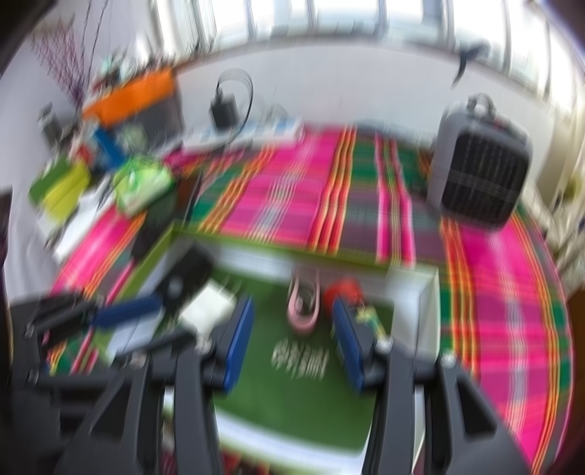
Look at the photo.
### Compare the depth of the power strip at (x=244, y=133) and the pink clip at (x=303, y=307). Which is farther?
The power strip.

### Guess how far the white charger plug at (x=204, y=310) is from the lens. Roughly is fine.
152 millimetres.

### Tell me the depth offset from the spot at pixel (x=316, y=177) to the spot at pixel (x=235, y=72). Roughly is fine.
104 millimetres.

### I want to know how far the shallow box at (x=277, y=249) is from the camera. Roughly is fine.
174 millimetres.

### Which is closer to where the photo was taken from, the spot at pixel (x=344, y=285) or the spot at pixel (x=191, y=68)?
The spot at pixel (x=344, y=285).

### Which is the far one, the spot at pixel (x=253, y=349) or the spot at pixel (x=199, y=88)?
The spot at pixel (x=199, y=88).

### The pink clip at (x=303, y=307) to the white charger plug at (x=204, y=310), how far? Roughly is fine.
72 millimetres.

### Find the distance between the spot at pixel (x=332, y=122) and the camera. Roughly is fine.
420 millimetres.

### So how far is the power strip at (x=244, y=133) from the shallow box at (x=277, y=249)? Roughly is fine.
298 millimetres.

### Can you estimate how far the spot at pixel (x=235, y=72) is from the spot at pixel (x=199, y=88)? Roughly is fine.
119 millimetres.

